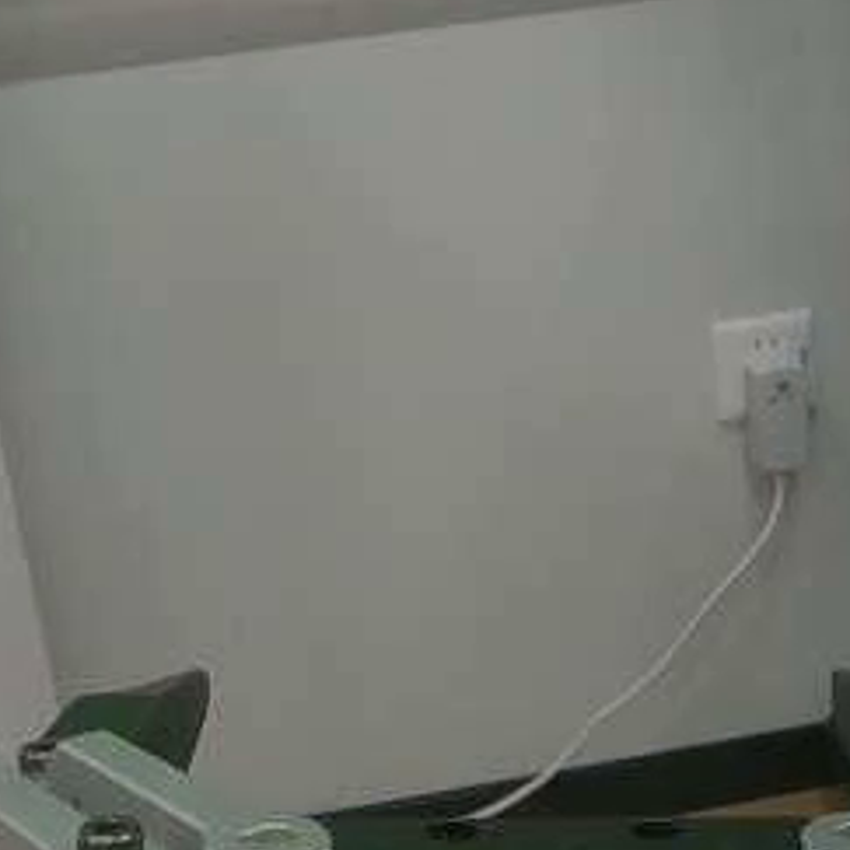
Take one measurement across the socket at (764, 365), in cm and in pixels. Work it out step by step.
Physical size ≈ 7.2 cm
Endpoints: (715, 365), (806, 365)
Size in the image = 806 - 715 = 91 px
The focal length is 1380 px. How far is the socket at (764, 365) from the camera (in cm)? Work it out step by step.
Depth = focal length · physical size / size in the image = 1380 · 7.2 / 91 = 109.2 cm
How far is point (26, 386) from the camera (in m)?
1.05
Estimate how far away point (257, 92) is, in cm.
101.0
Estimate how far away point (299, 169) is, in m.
1.03
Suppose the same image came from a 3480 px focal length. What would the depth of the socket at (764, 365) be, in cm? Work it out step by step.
Depth = focal length · physical size / size in the image = 3480 · 7.2 / 91 = 275.3 cm
